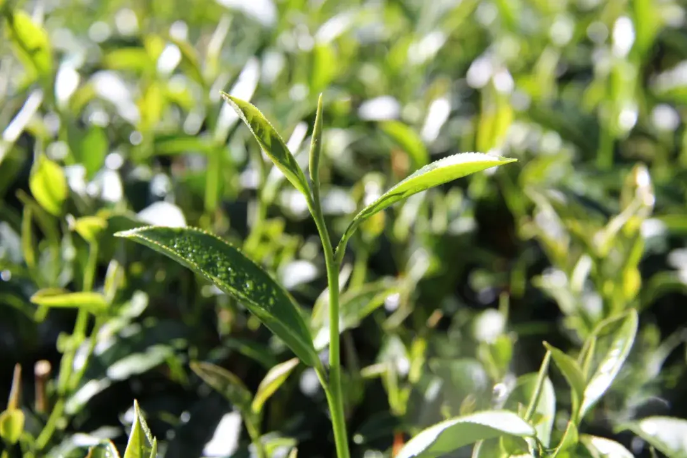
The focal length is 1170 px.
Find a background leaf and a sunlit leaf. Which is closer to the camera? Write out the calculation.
Background leaf: at (48, 185), depth ≈ 34.0 cm
Sunlit leaf: at (234, 280), depth ≈ 27.6 cm
Comparison: 27.6 < 34.0
Closer: sunlit leaf
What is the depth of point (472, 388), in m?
0.333
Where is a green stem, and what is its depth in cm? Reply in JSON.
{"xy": [71, 354], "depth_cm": 33.4}
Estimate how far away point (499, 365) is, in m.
0.331
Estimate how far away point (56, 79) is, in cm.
38.8
